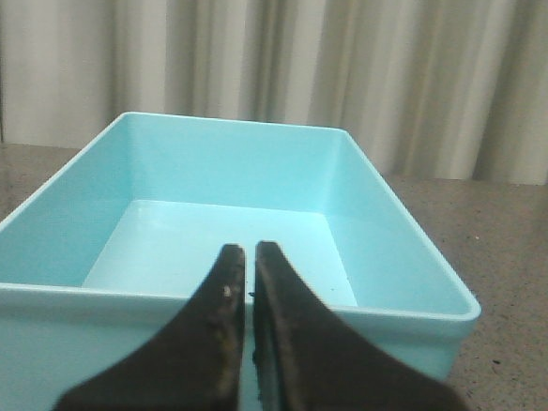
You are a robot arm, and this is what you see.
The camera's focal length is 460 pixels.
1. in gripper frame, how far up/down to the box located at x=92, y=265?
Down by 142 mm
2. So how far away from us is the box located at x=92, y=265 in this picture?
391 mm
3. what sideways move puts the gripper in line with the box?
Left by 127 mm
